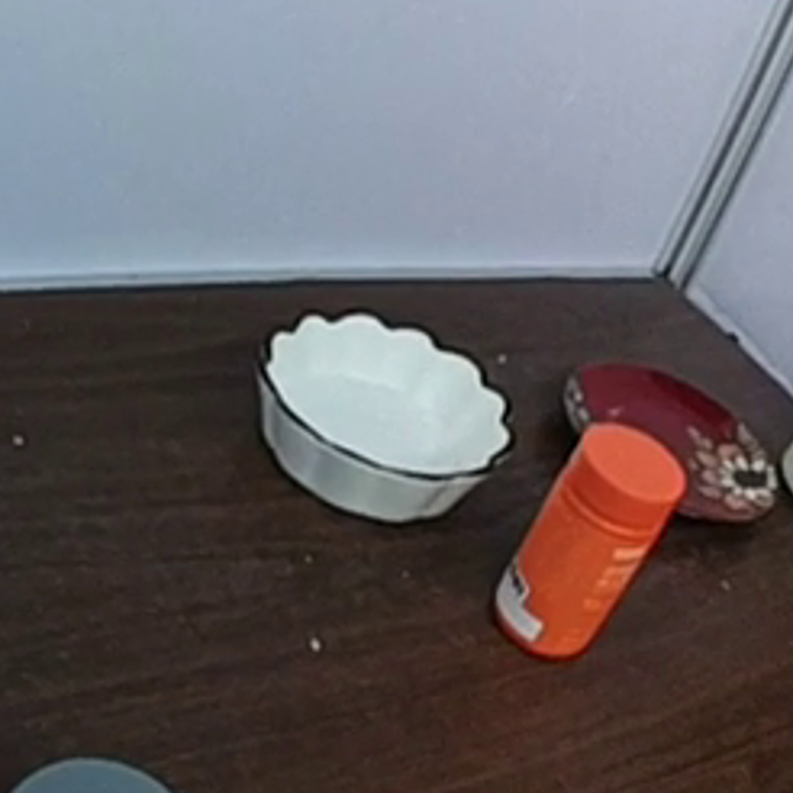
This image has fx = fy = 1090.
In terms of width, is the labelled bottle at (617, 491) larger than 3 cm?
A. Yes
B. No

A.

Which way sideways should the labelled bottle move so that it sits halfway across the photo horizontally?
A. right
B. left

B.

